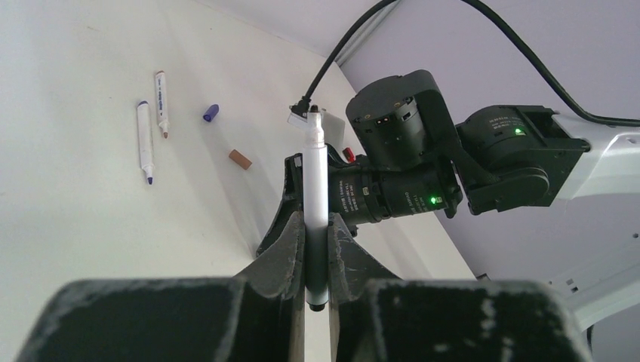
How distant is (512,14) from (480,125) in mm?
652

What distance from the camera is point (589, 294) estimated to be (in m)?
0.374

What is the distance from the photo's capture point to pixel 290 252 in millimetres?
98

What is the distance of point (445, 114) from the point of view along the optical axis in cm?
23.1

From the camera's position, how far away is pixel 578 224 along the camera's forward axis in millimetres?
671

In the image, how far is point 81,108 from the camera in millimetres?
321

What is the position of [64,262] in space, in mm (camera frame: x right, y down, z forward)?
(-193, 60, 241)

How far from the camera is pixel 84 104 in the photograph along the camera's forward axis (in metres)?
0.326

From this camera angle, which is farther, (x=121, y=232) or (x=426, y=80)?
(x=121, y=232)

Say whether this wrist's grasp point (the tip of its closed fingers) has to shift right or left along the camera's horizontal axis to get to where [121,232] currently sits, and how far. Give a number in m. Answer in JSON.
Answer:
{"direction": "left", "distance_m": 0.172}

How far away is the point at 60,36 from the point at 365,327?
46.9 centimetres

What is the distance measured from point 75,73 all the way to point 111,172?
128mm

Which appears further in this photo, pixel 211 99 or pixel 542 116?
pixel 211 99

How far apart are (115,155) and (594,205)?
83.5 cm

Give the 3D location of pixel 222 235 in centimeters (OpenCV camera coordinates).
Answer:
(-10.7, 5.7, 34.7)

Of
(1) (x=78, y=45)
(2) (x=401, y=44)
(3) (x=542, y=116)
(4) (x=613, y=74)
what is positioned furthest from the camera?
(2) (x=401, y=44)

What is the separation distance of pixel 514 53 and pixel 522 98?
10.6 cm

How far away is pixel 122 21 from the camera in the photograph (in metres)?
0.437

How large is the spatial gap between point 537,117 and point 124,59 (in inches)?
17.77

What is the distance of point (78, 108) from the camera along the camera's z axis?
0.319m

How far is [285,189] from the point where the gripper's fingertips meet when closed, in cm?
17.9

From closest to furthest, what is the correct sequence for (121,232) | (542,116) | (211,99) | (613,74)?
(542,116)
(121,232)
(211,99)
(613,74)

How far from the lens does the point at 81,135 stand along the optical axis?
1.004 ft

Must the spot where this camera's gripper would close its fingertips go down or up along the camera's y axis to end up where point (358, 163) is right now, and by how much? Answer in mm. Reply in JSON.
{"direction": "up", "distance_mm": 36}

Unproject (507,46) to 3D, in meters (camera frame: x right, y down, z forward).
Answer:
(0.426, -0.311, 0.735)

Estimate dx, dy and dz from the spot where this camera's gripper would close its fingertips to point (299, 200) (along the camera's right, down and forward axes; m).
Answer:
(-0.021, 0.001, 0.172)

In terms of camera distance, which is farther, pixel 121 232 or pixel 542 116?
pixel 121 232
